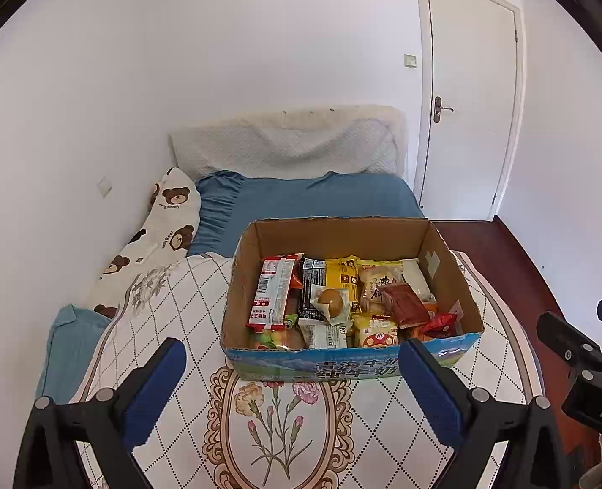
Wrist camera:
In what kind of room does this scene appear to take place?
A bedroom

The bear-print pillow at <171, 213>: less than 2000 mm from camera? Return a boolean.
true

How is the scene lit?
Bright and fairly even

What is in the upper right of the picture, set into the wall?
It is a closed white door with a dark handle.

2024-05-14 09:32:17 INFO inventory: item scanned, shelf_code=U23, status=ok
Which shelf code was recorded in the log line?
The recorded shelf code was U23.

